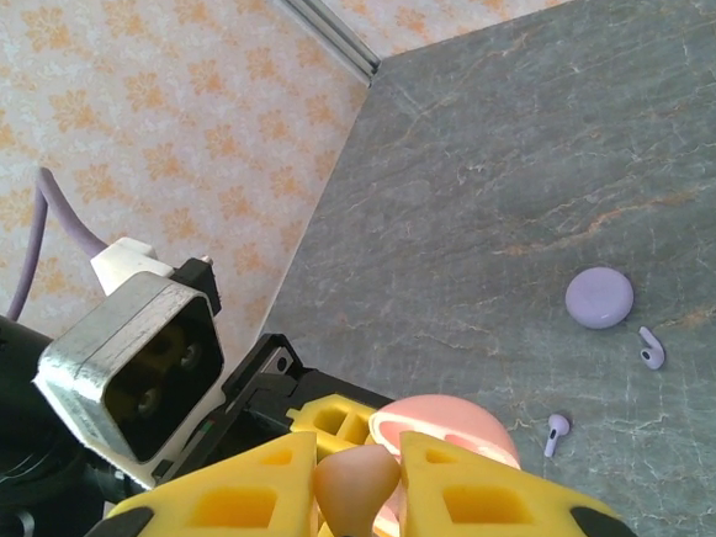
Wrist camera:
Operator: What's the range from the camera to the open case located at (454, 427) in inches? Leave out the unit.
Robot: 5
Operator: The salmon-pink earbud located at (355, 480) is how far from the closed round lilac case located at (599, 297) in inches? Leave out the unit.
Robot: 13
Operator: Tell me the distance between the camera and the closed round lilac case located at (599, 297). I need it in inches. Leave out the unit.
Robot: 15
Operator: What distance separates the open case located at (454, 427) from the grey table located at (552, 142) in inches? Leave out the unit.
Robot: 17
